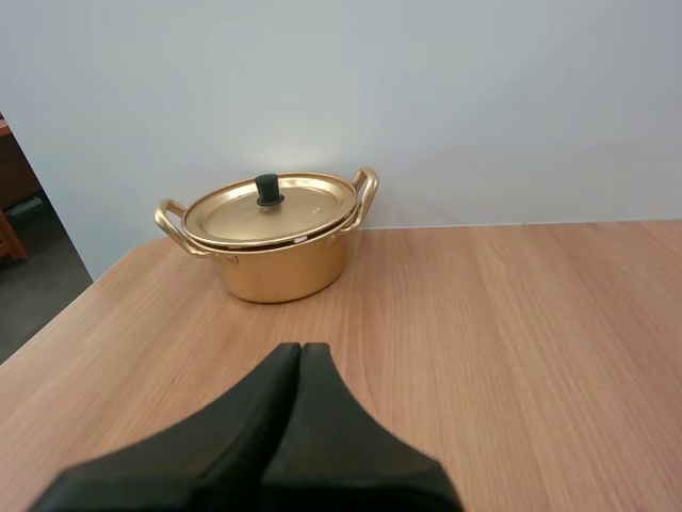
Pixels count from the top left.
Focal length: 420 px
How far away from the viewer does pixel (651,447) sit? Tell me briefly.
The distance between the lens and pixel (651,447) is 23.2 cm.
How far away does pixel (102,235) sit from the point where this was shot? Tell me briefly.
In this image, the depth of pixel (102,235) is roughly 55.7 cm.
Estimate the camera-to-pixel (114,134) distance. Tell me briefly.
From the viewpoint of this photo, pixel (114,134) is 47.9 cm away.
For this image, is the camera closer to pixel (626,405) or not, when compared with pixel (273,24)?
yes
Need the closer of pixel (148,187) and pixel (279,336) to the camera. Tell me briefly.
The nearer to the camera, of pixel (148,187) and pixel (279,336), is pixel (279,336).
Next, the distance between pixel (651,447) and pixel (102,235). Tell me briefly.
The Euclidean distance from pixel (651,447) to pixel (102,235) measures 61.5 cm.
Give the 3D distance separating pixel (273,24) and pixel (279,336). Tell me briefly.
The straight-line distance between pixel (273,24) and pixel (279,336) is 29.7 cm.
